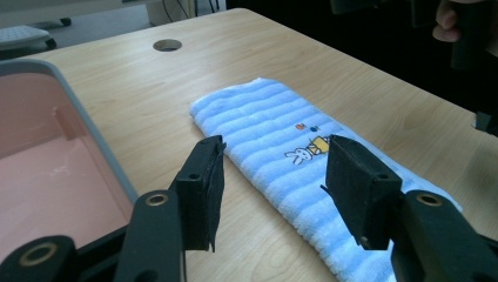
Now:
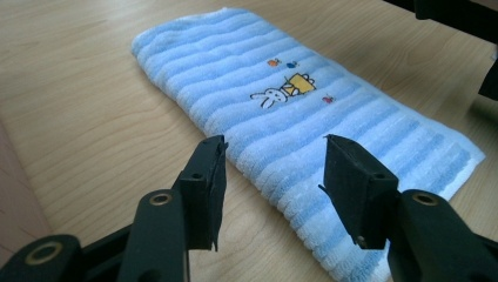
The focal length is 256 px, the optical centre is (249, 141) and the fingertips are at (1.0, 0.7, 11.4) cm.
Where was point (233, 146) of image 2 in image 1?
[276, 194]
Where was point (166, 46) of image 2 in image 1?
[218, 110]
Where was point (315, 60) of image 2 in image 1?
[332, 125]
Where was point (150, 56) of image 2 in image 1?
[206, 118]
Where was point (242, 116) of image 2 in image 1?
[281, 171]
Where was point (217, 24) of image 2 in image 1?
[255, 92]
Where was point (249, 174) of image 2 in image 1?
[288, 216]
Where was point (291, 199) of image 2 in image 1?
[321, 235]
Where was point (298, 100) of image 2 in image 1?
[321, 158]
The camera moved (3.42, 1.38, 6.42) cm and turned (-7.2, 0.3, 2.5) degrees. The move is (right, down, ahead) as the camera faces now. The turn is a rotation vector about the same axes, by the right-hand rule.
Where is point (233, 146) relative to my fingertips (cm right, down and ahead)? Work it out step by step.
Match in image 1: (276, 194)
Lens distortion: small
Corrected for the turn = (276, 194) rotated by (7.2, -0.3, -2.5) degrees = (276, 160)
Shift in x = 276 - 233 = 43 px
Pixels from centre = 276 - 249 = 27 px
Depth = (focal length · move right - pixels from centre · move ahead) / shift = (256 · 3.42 - 27 · 6.42) / 43 = (875.52 - 173.34) / 43 = 702.18 / 43 = 16.3 cm
Right of the camera = (x - centre x) · depth / focal length = (233 - 249) · 16.3 / 256 = -1.0 cm
Down from the camera = (y - centre y) · depth / focal length = (146 - 141) · 16.3 / 256 = 0.3 cm
From the fingertips = (right, down, depth) - fingertips = (-1.0, 0.3, 16.3) - (1.0, 0.7, 11.4) = (-2.0, -0.4, 4.9) cm
Between the fingers? no
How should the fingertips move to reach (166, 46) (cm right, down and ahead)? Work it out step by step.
Match in image 1: (218, 110)
Lens distortion: small
Corrected for the turn = (218, 110) rotated by (7.2, -0.3, -2.5) degrees = (214, 78)
Shift in x = 214 - 166 = 48 px
Pixels from centre = 214 - 249 = -35 px
Depth = (focal length · move right - pixels from centre · move ahead) / shift = (256 · 3.42 - (-35) · 6.42) / 48 = (875.52 - (-224.7)) / 48 = 1100.22 / 48 = 22.9 cm
Right of the camera = (x - centre x) · depth / focal length = (166 - 249) · 22.9 / 256 = -7.4 cm
Down from the camera = (y - centre y) · depth / focal length = (46 - 141) · 22.9 / 256 = -8.5 cm
From the fingertips = (right, down, depth) - fingertips = (-7.4, -8.5, 22.9) - (1.0, 0.7, 11.4) = (-8.4, -9.2, 11.5) cm
Between the fingers? no
